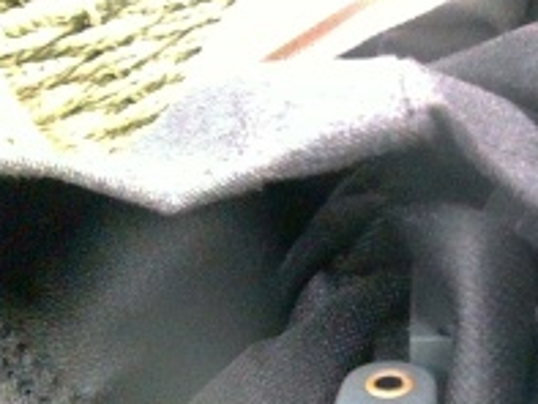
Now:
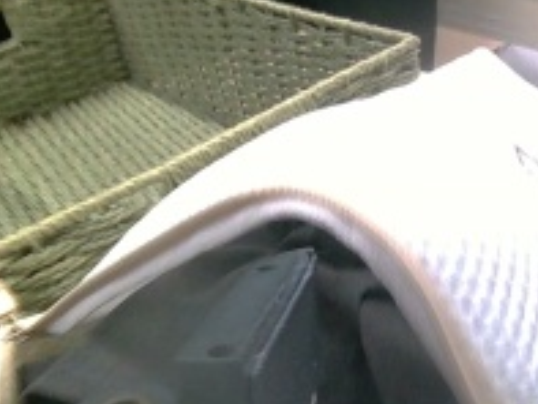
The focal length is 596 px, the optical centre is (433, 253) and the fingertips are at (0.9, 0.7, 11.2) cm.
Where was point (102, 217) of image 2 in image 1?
out of view
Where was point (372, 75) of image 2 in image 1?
out of view
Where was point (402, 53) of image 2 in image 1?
out of view
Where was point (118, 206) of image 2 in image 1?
out of view
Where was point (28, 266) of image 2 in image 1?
[88, 43]
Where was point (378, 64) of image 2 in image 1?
out of view
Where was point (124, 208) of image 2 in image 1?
out of view
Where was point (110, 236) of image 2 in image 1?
[186, 17]
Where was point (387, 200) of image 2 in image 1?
out of view
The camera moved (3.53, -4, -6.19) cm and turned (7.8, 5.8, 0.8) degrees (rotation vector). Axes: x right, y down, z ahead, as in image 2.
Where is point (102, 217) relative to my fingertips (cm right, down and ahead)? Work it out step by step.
Same point in image 1: out of view, so can't triangulate
Depth: about 22.8 cm
Right of the camera = (x - centre x) * depth / focal length = (102 - 433) * 22.8 / 596 = -12.7 cm
Down from the camera = (y - centre y) * depth / focal length = (217 - 253) * 22.8 / 596 = -1.4 cm
From the fingertips = (right, down, depth) - fingertips = (-12.7, -1.4, 22.8) - (0.9, 0.7, 11.2) = (-13.6, -2.1, 11.6) cm
Would closing now pinch that exact spot? no
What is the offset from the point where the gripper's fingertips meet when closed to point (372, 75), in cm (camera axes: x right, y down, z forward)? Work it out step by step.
Same point in image 1: out of view, so can't triangulate
Depth: about 33.6 cm
Right of the camera = (x - centre x) * depth / focal length = (372 - 433) * 33.6 / 596 = -3.4 cm
Down from the camera = (y - centre y) * depth / focal length = (75 - 253) * 33.6 / 596 = -10.0 cm
From the fingertips = (right, down, depth) - fingertips = (-3.4, -10.0, 33.6) - (0.9, 0.7, 11.2) = (-4.3, -10.7, 22.4) cm
Would closing now pinch that exact spot? no
